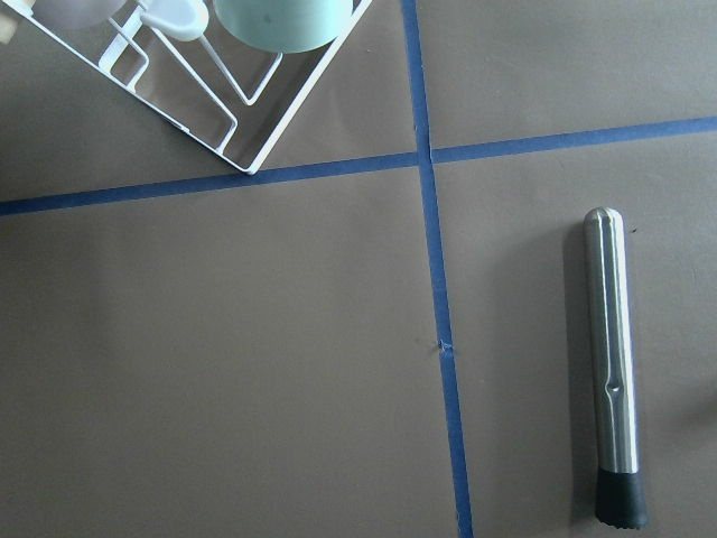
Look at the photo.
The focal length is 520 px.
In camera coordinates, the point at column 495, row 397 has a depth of 36.0 cm.
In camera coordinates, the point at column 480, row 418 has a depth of 36.0 cm.
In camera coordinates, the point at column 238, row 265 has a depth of 36.7 cm.
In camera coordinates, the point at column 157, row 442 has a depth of 37.0 cm.
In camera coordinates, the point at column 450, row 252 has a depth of 36.1 cm.
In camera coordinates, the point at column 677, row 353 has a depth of 35.5 cm.
